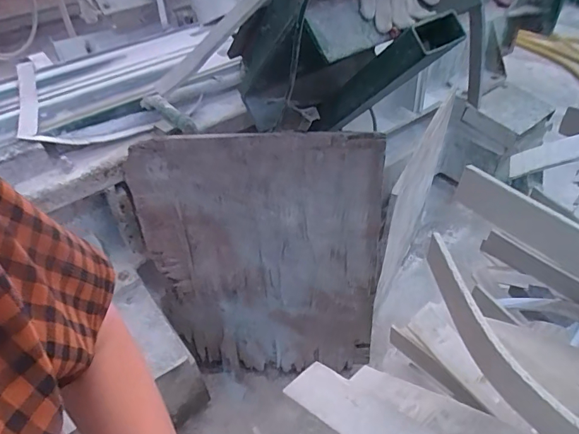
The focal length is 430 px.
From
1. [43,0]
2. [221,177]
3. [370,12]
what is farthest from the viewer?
[43,0]

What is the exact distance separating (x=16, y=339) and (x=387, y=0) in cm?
65.9

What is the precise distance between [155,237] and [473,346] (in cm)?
88.3

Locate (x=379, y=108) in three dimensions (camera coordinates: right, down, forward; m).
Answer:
(0.295, -0.352, 1.398)

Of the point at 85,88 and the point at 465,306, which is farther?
the point at 85,88

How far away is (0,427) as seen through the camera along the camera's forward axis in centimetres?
19.3

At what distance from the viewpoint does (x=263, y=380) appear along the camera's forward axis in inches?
51.09

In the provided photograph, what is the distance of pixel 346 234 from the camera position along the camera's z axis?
3.298 ft

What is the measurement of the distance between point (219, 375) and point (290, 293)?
1.302ft

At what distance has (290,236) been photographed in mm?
1016

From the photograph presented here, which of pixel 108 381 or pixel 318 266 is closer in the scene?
pixel 108 381

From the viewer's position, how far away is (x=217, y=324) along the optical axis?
1.220 metres

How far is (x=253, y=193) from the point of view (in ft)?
3.144

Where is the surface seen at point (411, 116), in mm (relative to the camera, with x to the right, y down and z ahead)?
(464, -383, 1627)

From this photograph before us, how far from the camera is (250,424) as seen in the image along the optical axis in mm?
1213

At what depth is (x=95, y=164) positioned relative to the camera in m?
0.915

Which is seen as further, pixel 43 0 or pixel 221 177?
pixel 43 0

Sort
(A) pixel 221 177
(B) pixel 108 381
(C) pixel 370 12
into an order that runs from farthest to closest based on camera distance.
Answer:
1. (A) pixel 221 177
2. (C) pixel 370 12
3. (B) pixel 108 381

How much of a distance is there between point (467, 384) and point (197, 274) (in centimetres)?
84.5

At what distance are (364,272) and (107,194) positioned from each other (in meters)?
0.615

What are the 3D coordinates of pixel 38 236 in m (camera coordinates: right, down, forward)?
(-0.148, 0.011, 0.266)

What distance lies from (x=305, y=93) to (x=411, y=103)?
64.8 cm

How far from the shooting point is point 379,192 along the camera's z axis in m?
0.922
